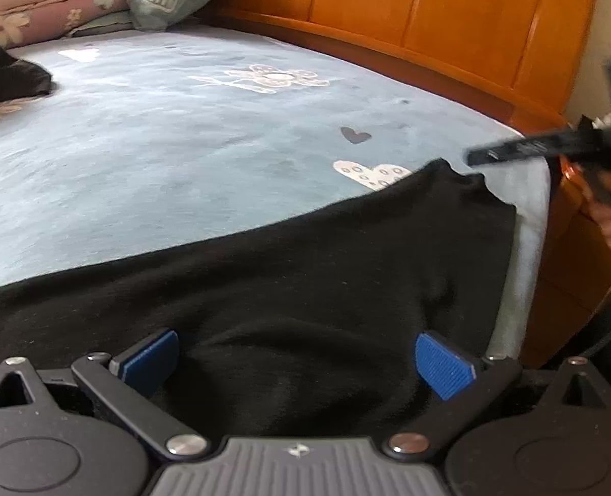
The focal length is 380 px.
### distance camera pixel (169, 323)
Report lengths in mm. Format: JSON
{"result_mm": 147}

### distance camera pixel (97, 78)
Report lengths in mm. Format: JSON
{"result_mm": 393}

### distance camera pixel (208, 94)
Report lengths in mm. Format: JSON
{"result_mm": 400}

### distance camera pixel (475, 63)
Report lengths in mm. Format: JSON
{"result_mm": 599}

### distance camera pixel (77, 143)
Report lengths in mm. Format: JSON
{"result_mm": 256}

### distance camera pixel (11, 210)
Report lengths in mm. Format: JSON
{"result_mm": 179}

